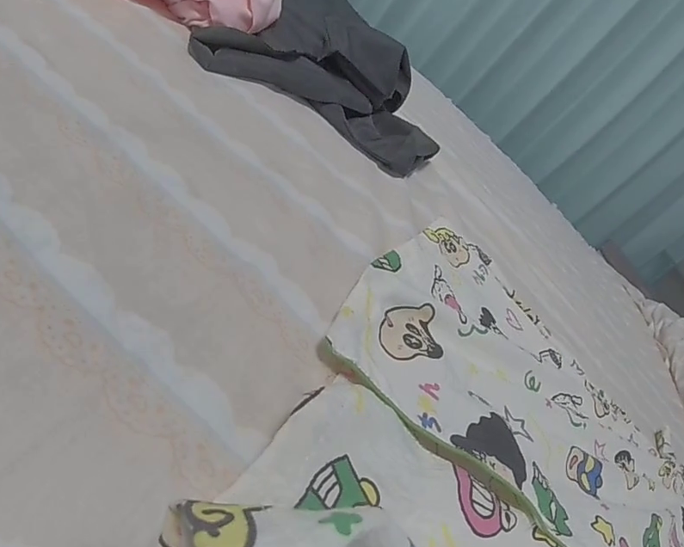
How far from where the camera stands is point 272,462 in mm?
130

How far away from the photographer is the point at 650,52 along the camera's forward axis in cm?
123.4

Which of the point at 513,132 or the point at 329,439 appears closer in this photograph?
the point at 329,439

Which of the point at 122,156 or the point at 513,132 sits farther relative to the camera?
the point at 513,132

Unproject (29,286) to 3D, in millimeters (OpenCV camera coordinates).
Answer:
(-98, 3, 120)

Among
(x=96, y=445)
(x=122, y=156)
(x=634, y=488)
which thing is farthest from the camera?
(x=634, y=488)

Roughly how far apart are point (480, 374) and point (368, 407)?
115 millimetres

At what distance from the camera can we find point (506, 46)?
135.5 cm

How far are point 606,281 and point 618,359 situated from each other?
46.9cm

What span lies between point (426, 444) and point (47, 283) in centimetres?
16.4

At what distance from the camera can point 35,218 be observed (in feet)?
0.453

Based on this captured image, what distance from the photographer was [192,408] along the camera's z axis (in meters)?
0.132

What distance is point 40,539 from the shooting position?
3.11 inches

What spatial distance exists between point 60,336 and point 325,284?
0.133 m

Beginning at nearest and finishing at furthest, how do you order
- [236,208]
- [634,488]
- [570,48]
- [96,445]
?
[96,445], [236,208], [634,488], [570,48]

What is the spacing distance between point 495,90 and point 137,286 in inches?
60.31

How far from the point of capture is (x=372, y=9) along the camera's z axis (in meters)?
1.395

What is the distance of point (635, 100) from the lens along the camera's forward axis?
1315mm

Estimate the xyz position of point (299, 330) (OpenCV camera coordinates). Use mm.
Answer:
(-18, 24, 190)

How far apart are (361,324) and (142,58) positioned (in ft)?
0.751

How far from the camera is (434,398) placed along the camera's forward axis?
8.28 inches

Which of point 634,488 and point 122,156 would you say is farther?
point 634,488

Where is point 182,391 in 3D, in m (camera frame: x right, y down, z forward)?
(-0.051, 0.038, 0.134)
